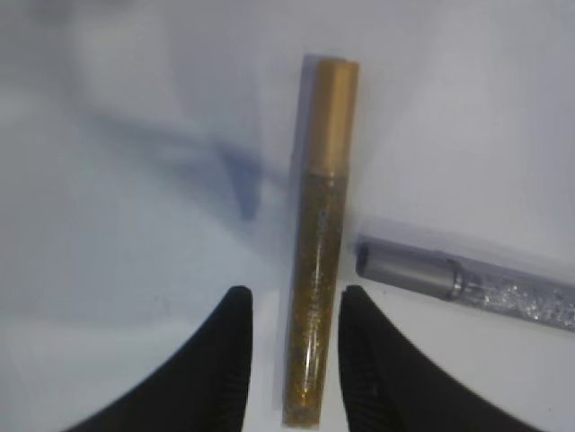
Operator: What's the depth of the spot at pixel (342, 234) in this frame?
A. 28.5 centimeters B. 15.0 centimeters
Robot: B
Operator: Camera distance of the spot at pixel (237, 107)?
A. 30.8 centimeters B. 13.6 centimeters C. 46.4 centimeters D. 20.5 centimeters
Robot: B
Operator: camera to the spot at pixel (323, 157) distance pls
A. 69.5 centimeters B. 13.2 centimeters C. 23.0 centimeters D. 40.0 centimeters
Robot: B
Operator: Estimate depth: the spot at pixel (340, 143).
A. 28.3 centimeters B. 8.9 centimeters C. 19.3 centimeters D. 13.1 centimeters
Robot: D
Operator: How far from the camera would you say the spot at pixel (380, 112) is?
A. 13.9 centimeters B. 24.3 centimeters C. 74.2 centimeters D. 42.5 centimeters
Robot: A
